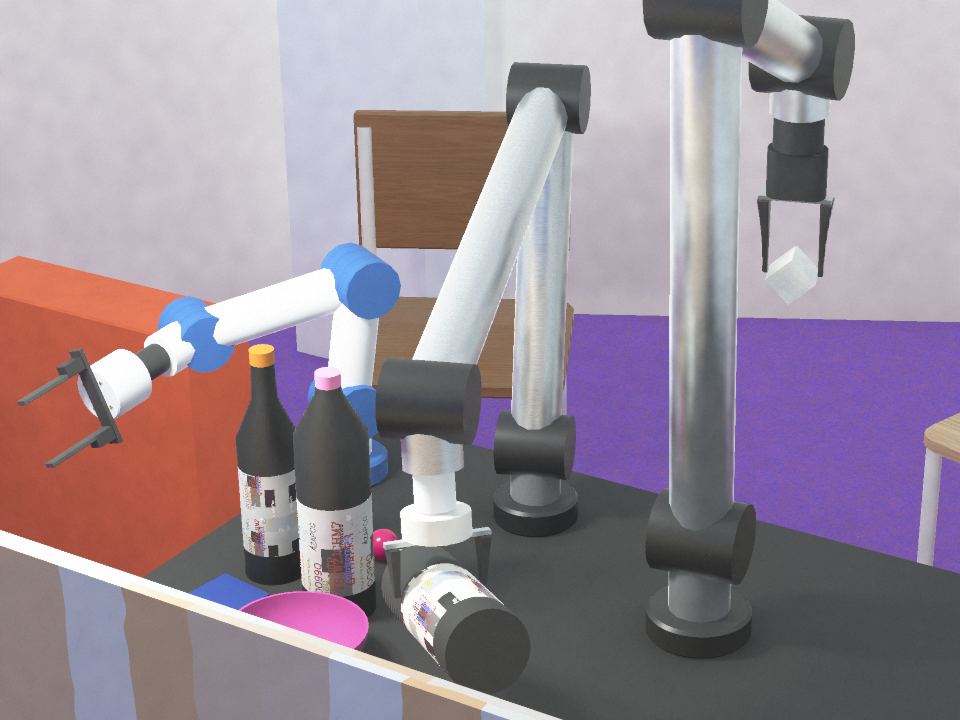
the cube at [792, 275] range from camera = 2.45 m
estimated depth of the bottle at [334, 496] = 2.28 m
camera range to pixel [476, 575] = 2.46 m
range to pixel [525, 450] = 2.51 m
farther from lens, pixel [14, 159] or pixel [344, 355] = pixel [14, 159]
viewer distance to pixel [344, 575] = 2.33 m
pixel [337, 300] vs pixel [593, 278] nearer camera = pixel [337, 300]
